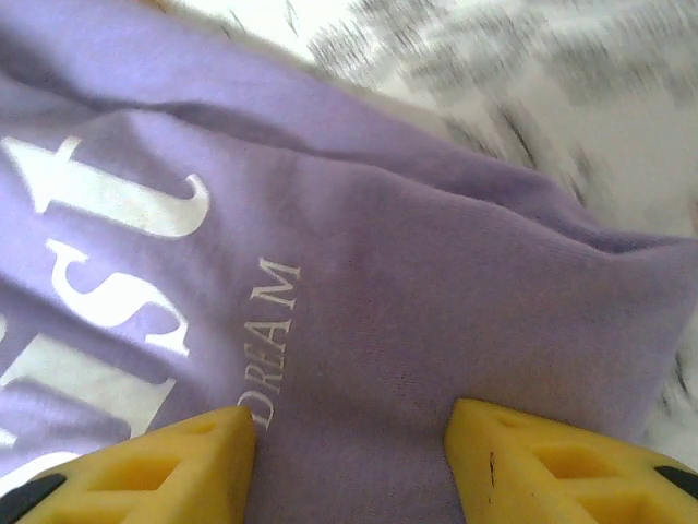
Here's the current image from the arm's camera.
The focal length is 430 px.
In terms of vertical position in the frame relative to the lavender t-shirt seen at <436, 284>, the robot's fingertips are further down.
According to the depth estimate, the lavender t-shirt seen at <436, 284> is 95 millimeters from the camera.
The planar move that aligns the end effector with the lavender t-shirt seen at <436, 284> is 18 millimeters right and 27 millimeters up.
